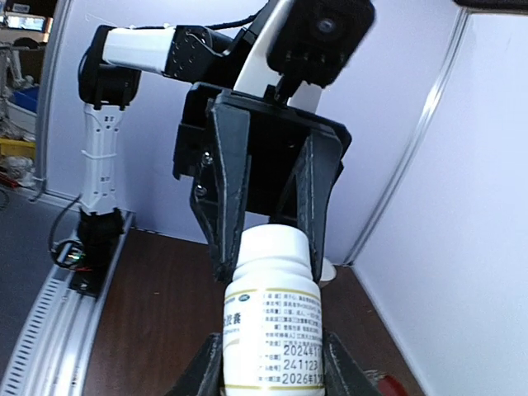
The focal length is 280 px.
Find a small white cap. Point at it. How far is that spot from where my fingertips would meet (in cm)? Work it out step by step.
Where the fingertips would meet: pixel (272, 345), depth: about 9.2 cm
Small white cap: pixel (266, 241), depth: about 9.6 cm
Ahead = object depth - fingertip depth = 9.6 - 9.2 = 0.4 cm
Right of the fingertips: about -0.2 cm
Down from the fingertips: about -3.9 cm
Straight-line distance = sqrt(ahead^2 + right^2 + down^2) = sqrt(0.4^2 + (-0.2)^2 + (-3.9)^2) = 3.9 cm
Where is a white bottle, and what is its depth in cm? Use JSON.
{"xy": [272, 304], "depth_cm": 7.8}
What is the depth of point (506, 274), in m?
0.430
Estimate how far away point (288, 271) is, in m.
0.087
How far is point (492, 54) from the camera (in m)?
0.528
